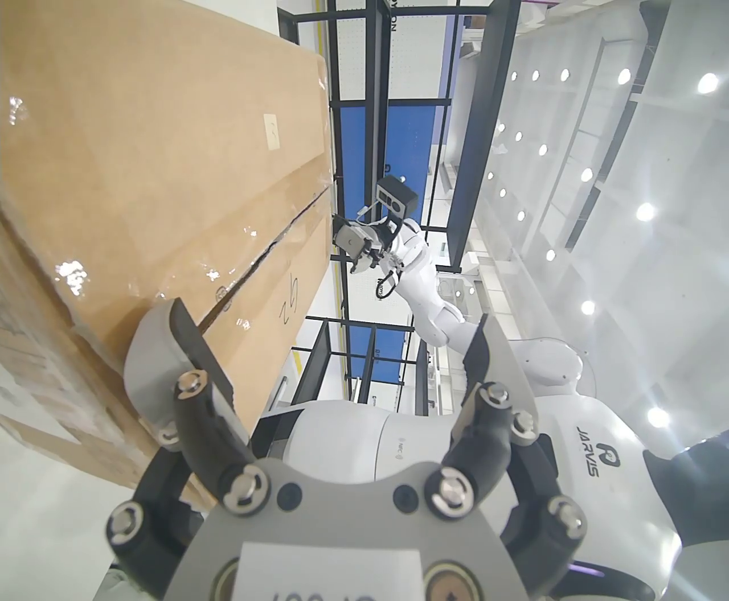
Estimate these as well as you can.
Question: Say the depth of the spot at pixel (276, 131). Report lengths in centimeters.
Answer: I'd estimate 17.7 cm.

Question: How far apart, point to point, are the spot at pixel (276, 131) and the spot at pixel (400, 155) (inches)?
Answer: Around 114.7 in, point to point.

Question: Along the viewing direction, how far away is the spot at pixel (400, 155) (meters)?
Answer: About 2.682 m from the camera.

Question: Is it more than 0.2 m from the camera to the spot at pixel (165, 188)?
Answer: no

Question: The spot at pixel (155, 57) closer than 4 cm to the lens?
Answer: no

